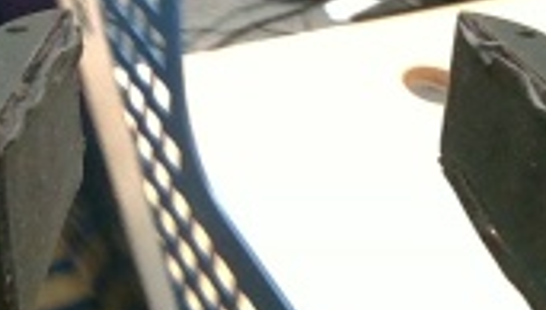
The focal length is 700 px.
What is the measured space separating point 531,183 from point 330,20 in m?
1.72

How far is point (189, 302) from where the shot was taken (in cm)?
27.3

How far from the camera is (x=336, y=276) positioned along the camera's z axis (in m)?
0.33

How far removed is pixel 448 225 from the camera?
1.216 ft

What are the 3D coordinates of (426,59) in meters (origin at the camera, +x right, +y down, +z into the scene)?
(0.107, -0.069, 0.494)

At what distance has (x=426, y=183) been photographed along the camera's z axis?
393mm

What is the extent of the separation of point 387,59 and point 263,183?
16.5 cm

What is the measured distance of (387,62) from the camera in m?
0.48

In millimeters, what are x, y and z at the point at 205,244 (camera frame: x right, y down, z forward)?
(-24, 31, 250)

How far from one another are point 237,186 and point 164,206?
0.10 m

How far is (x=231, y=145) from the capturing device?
0.39 metres

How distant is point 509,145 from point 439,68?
404 millimetres

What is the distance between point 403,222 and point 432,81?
14.3cm

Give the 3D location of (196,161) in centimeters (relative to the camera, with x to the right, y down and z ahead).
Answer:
(-2.6, 0.2, 23.6)

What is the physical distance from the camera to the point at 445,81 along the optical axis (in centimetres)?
47.6

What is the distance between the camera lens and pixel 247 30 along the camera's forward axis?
168.5 centimetres

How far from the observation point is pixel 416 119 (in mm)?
437
